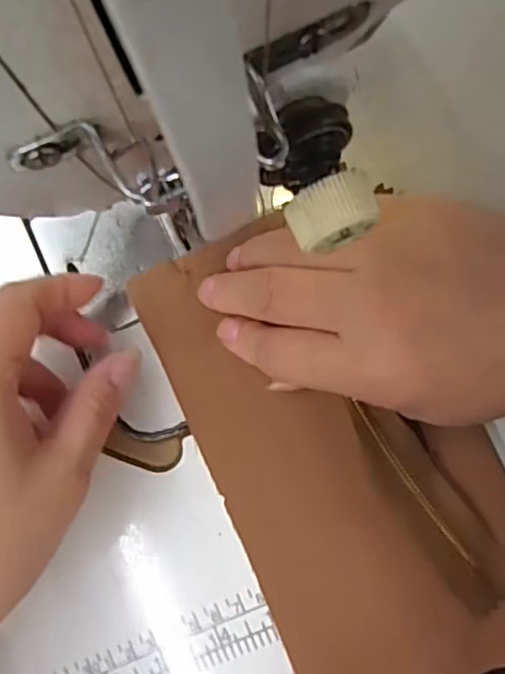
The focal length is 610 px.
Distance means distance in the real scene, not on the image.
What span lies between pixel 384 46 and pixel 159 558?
0.807 ft

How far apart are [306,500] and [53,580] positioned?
0.374 feet

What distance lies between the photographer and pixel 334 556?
0.249m

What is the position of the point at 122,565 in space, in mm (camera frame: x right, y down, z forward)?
(-56, 99, 256)

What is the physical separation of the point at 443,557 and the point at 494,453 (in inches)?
1.88

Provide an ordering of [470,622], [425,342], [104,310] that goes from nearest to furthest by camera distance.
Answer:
[425,342]
[470,622]
[104,310]

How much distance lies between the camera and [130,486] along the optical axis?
0.856ft

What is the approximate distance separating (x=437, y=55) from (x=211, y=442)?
19.8cm

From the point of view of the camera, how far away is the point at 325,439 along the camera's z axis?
9.98 inches

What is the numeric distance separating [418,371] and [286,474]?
85mm

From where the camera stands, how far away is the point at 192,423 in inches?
10.33

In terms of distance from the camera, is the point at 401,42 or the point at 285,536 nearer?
the point at 285,536

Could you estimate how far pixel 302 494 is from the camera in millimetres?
254

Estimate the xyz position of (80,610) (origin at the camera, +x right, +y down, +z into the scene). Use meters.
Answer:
(-0.074, 0.117, 0.252)

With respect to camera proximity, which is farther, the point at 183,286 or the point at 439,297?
the point at 183,286

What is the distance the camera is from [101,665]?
0.249 meters

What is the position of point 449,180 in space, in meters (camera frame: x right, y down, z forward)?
(0.085, -0.067, 0.269)

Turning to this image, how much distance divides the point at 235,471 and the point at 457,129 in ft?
0.582

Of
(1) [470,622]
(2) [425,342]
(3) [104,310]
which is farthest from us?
(3) [104,310]

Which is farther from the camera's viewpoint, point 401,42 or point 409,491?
point 401,42

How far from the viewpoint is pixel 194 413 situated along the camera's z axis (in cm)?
26.3

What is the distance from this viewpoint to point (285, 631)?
0.803ft

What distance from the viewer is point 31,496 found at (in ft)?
0.660
